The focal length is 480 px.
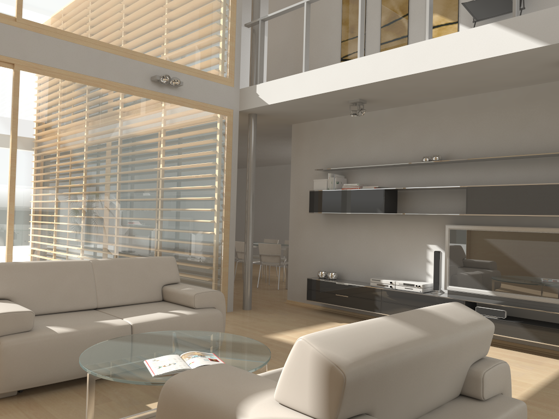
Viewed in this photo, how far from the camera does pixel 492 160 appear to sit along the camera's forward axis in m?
5.23

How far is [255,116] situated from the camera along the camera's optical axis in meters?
6.68

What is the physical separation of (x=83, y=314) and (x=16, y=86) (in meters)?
2.30

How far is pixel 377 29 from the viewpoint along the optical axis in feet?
20.8

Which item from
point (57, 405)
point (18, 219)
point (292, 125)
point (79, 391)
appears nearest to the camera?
point (57, 405)

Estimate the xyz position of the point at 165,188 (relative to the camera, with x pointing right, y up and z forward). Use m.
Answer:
(-1.35, 0.25, 5.74)

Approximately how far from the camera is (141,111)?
18.1 ft

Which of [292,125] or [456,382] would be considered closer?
[456,382]

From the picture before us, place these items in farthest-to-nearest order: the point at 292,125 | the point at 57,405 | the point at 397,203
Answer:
the point at 292,125, the point at 397,203, the point at 57,405

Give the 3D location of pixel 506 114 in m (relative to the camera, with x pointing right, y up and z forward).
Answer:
(2.41, 1.01, 5.14)

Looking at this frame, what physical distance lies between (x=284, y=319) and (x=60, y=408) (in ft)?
10.8

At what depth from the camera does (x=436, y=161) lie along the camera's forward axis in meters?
5.47

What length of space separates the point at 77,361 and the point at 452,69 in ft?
13.2

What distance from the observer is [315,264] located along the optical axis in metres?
6.94

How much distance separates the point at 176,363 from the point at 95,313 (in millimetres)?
1514

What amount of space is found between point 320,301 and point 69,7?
14.8 ft

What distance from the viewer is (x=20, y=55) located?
461cm

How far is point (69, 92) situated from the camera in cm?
494

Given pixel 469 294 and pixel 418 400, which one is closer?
pixel 418 400

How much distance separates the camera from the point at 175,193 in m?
5.84

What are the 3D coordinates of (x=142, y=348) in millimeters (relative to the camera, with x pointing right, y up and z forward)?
(-904, -918, 3199)

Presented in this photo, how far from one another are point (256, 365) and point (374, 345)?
132 centimetres

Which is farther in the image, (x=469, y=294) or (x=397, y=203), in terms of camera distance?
(x=397, y=203)
